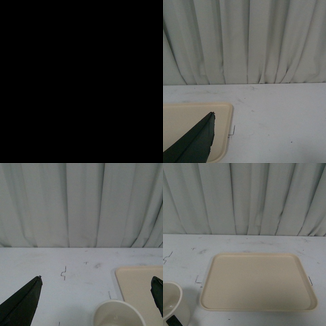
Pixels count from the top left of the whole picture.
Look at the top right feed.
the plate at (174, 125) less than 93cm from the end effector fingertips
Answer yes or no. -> yes
